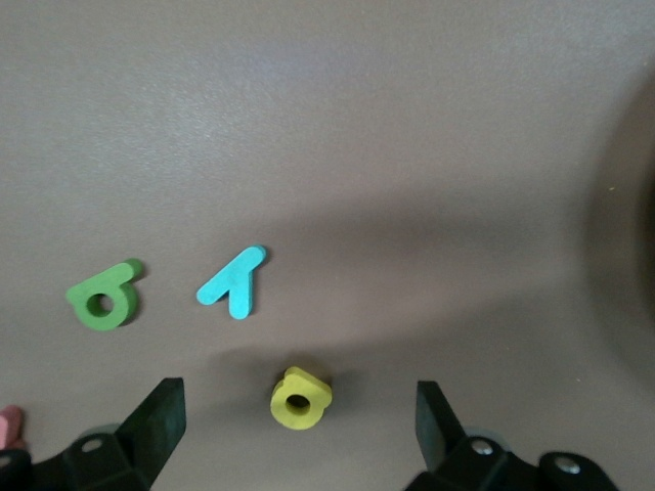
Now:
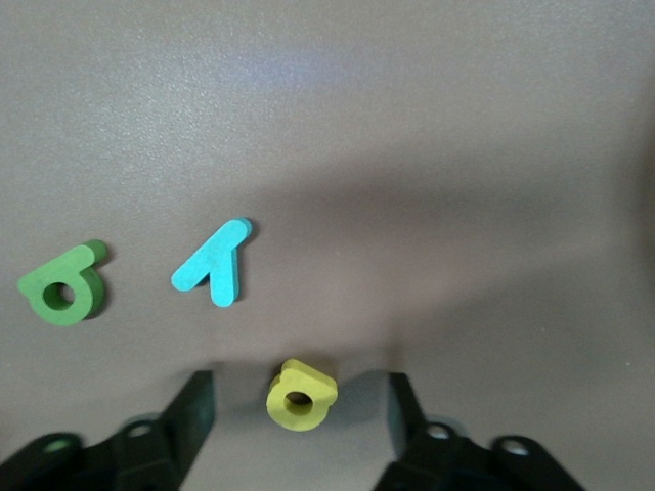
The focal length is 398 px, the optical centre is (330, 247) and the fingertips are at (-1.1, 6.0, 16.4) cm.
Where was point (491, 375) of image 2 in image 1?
[464, 385]
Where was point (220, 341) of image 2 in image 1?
[233, 348]
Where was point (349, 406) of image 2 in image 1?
[341, 409]
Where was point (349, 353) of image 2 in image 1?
[343, 362]
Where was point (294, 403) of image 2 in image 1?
[294, 404]
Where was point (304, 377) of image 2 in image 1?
[304, 383]
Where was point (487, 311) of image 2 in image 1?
[461, 330]
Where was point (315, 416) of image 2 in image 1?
[312, 417]
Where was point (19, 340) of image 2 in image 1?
[60, 342]
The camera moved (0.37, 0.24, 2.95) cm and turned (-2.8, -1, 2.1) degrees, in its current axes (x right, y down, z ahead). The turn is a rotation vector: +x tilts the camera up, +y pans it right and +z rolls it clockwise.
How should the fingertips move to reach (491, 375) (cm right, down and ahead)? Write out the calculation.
Match in image 1: (464, 385)
Lens distortion: small
Without the rotation = (464, 385) rotated by (2.8, 1, -2.1) degrees = (474, 359)
Parallax in x = 474 − 491 = -17 px
Pixels from centre = 474 − 330 = 144 px
Depth = (focal length × move right − pixels from centre × move ahead) ÷ parallax = (398 × 0.37 − 144 × 2.95) ÷ (-17) = (147.26 − 424.8) ÷ (-17) = -277.54 ÷ (-17) = 16.3 cm
Right of the camera = (x − centre x) × depth ÷ focal length = (491 − 330) × 16.3 ÷ 398 = 6.6 cm
Down from the camera = (y − centre y) × depth ÷ focal length = (375 − 247) × 16.3 ÷ 398 = 5.2 cm
From the fingertips = (right, down, depth) − fingertips = (6.6, 5.2, 16.3) − (-1.1, 6.0, 16.4) = (7.7, -0.8, -0.1) cm
Is that point where the fingertips would close? no
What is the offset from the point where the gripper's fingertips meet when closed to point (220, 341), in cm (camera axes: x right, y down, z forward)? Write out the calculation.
Match in image 1: (233, 348)
Lens distortion: small
Without the rotation = (233, 348) rotated by (2.8, 1, -2.1) degrees = (245, 330)
Parallax in x = 245 − 220 = 25 px
Pixels from centre = 245 − 330 = -85 px
Depth = (focal length × move right − pixels from centre × move ahead) ÷ parallax = (398 × 0.37 − (-85) × 2.95) ÷ 25 = (147.26 − (-250.75)) ÷ 25 = 398.01 ÷ 25 = 15.9 cm
Right of the camera = (x − centre x) × depth ÷ focal length = (220 − 330) × 15.9 ÷ 398 = -4.4 cm
Down from the camera = (y − centre y) × depth ÷ focal length = (341 − 247) × 15.9 ÷ 398 = 3.8 cm
From the fingertips = (right, down, depth) − fingertips = (-4.4, 3.8, 15.9) − (-1.1, 6.0, 16.4) = (-3.3, -2.2, -0.5) cm
Is that point where the fingertips would close? no
